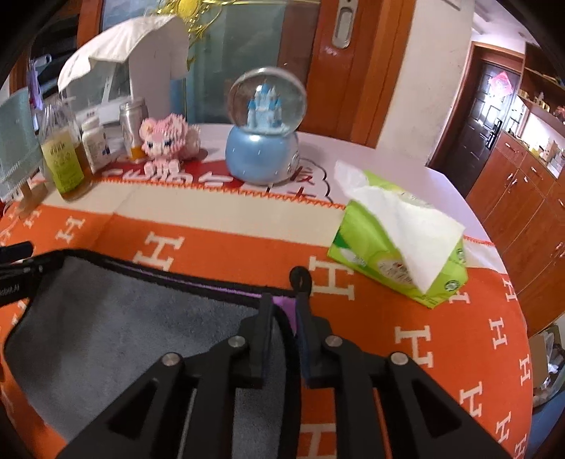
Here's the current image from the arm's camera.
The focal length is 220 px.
[INFO] the point at column 363, row 282 vs the point at column 435, row 169 nearer: point at column 363, row 282
[INFO] the point at column 368, row 104 or the point at column 165, row 326 farther away: point at column 368, row 104
[INFO] dist the point at column 368, row 104 to the point at column 267, row 210 (centimetres): 36.2
[INFO] nearest pick (the point at column 455, row 169, the point at column 246, row 159): point at column 246, row 159
[INFO] lens-to-point at column 267, row 210 distance (centimetres): 24.9
[INFO] true distance the point at column 435, row 169 to the point at column 165, row 326 (centimetres): 337.7
[INFO] Euclidean distance the point at column 455, row 169 to the point at column 246, row 159 (centimetres): 303.5
